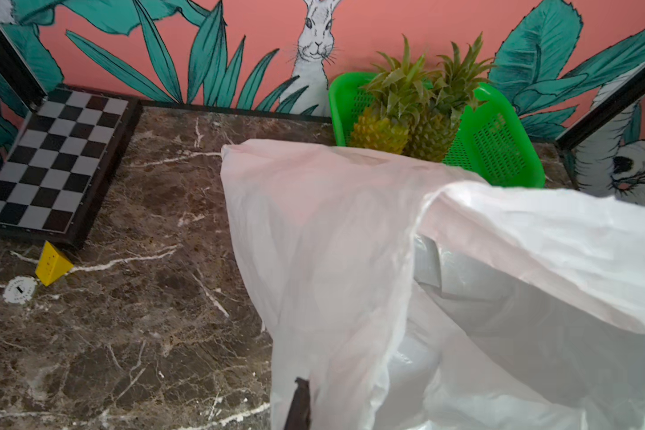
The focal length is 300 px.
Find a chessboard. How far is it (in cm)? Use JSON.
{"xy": [42, 199], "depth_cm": 44.7}
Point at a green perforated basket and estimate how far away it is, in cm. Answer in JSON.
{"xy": [490, 149], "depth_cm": 61.4}
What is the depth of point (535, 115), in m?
0.707
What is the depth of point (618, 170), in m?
0.663
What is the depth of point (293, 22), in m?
0.513
